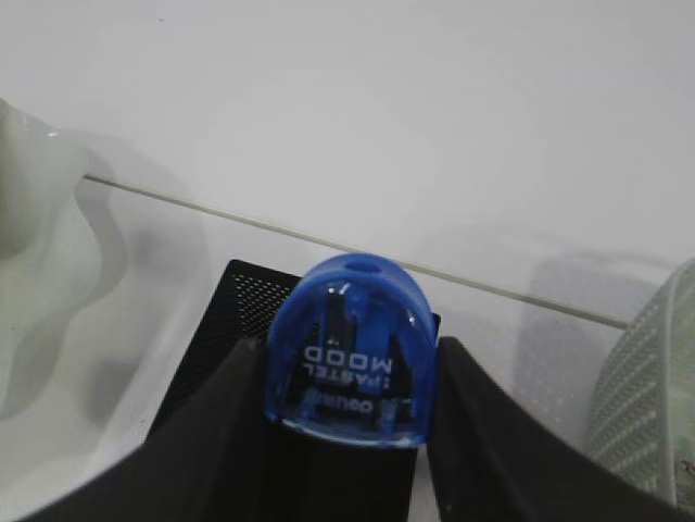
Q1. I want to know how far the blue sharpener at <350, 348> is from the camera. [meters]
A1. 0.108 m

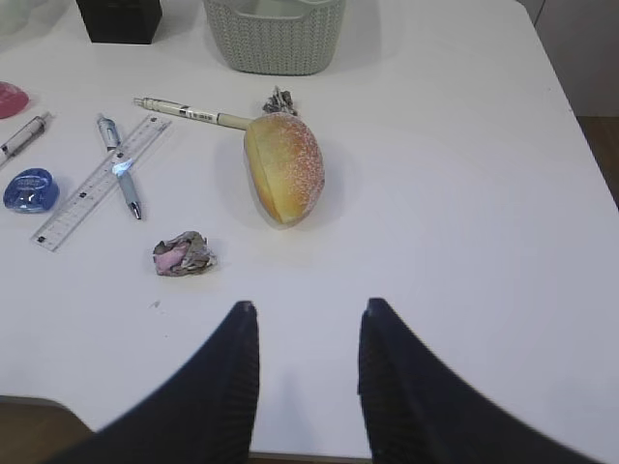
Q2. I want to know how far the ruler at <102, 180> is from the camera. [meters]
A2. 0.427 m

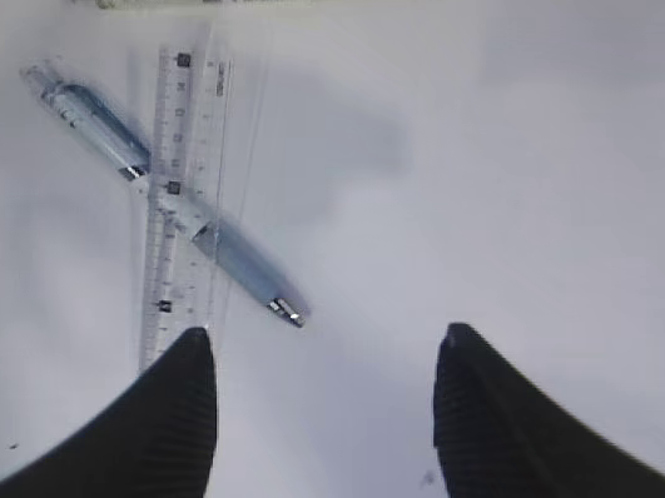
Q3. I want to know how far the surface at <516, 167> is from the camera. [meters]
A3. 0.241 m

